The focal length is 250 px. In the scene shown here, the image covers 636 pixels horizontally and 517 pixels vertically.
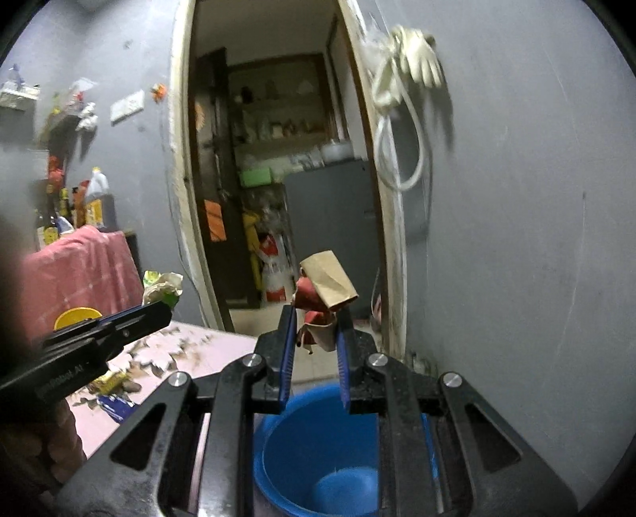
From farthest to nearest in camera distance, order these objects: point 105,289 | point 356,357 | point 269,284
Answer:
point 269,284 > point 105,289 > point 356,357

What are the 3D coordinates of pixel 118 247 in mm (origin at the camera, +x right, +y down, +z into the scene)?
(-631, -17, 603)

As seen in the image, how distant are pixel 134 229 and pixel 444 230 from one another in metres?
1.080

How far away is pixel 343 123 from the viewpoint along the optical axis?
1.720 m

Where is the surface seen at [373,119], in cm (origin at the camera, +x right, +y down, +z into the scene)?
(21.0, -46.6, 74.6)

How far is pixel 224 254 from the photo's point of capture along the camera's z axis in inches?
63.34

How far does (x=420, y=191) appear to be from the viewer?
77.6 centimetres

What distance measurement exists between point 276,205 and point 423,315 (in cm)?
122.2

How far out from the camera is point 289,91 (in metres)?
1.793

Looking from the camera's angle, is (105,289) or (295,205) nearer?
(105,289)

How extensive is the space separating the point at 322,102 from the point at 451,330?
6.412ft

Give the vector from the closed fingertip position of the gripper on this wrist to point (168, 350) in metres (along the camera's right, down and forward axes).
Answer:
(-0.266, 0.142, 0.236)

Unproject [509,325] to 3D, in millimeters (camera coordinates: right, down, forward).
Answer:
(465, 172, 422)

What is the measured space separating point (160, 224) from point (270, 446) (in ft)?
2.538

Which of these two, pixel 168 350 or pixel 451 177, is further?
pixel 451 177

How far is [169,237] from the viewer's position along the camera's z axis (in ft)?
2.485

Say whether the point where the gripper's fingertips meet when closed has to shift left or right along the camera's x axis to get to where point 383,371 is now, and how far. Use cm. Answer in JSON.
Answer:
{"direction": "right", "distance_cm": 2.2}

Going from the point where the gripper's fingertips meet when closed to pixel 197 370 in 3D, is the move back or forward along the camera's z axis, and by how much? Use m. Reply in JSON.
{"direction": "forward", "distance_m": 0.203}

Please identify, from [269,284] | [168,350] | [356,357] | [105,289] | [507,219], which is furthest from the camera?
[269,284]

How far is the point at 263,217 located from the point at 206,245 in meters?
0.909

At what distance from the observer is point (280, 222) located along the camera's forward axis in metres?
1.732

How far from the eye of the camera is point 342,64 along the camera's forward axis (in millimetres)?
1385

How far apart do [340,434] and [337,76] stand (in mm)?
2142

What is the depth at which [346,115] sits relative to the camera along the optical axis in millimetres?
1626

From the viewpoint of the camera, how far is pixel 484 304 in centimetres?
52.6

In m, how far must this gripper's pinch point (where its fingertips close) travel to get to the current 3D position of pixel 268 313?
1.559

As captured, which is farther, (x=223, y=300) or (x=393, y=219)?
(x=223, y=300)
